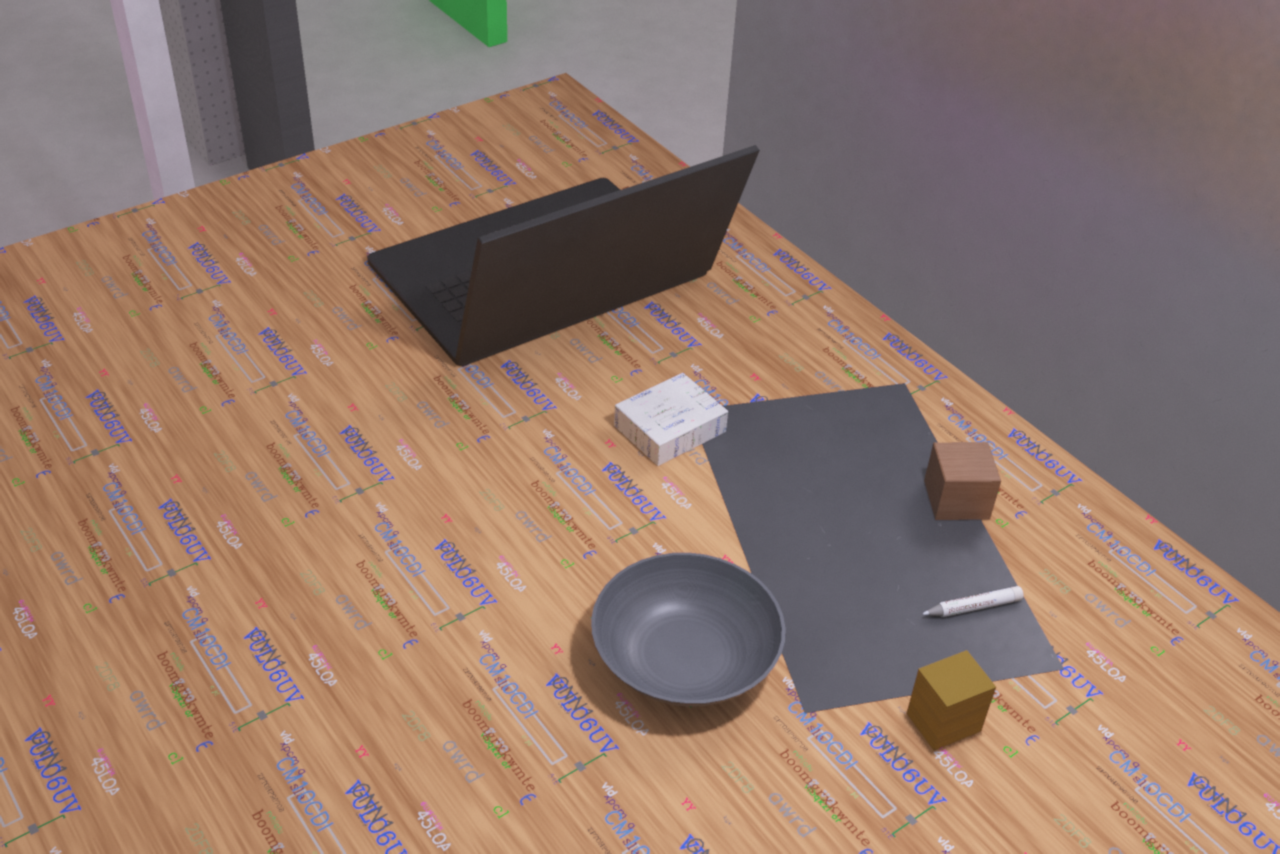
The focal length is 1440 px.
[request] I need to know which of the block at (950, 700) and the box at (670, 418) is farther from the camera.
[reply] The box
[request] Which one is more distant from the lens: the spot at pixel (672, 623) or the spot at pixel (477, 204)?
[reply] The spot at pixel (477, 204)
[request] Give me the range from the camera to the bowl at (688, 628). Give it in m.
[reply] Approx. 1.25 m
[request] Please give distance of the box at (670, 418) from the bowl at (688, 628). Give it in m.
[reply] Approx. 0.25 m
